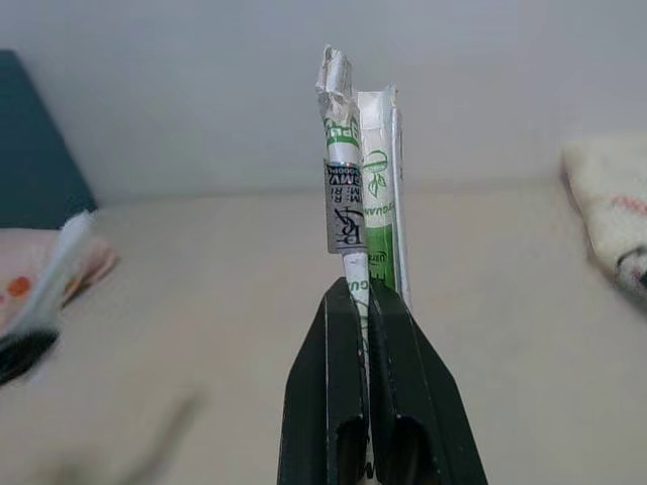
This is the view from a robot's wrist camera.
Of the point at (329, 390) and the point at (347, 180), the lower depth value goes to the point at (329, 390).
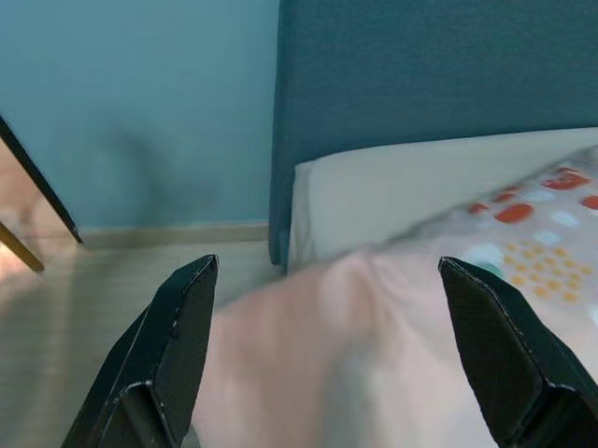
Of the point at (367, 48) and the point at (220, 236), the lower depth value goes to the point at (367, 48).
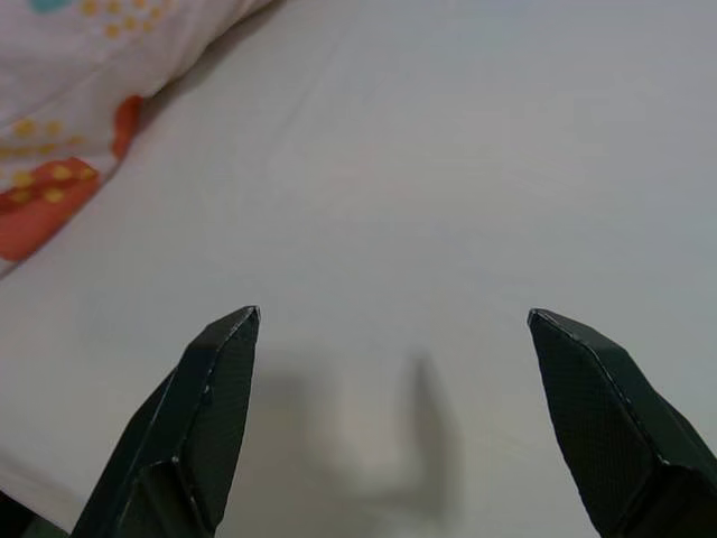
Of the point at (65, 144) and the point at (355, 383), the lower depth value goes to the point at (355, 383).
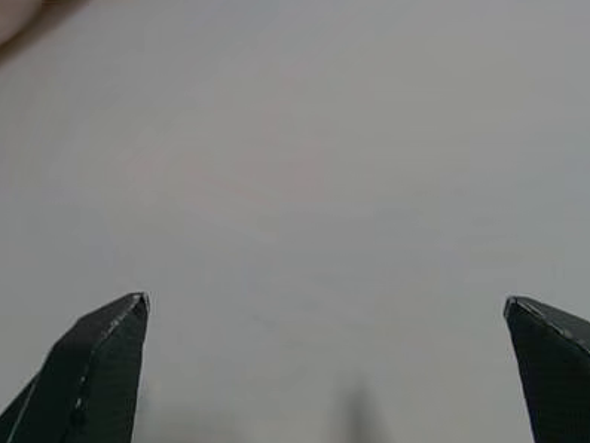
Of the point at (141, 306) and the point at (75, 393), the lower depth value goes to the point at (75, 393).
